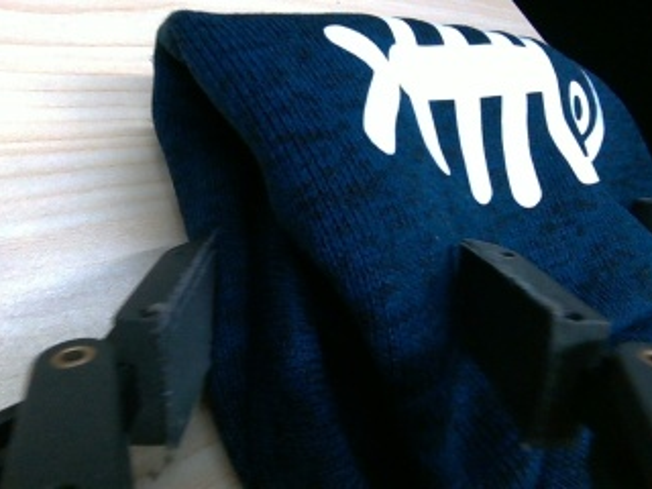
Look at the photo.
**How far is the garment located at column 355, row 235 from me, looking through this camera, in cm?**
8.0 cm

**Looking at this photo, what's the depth of the point at column 106, row 121, in cm?**
12.5 cm

**Report the depth value at the point at column 25, row 216. [cm]**
10.1 cm

**Find the distance between the point at column 349, row 161 and the camera. [cm]**
9.1 cm

**i need the depth for the point at column 322, row 371
[cm]**
8.1 cm

**Say whether the point at column 25, row 131 is located less than 7 cm from the camera that shot this. Reply YES or NO.**
NO

**The point at column 612, row 164 vs the point at column 206, row 265, which is nearer the lens?**
the point at column 206, row 265

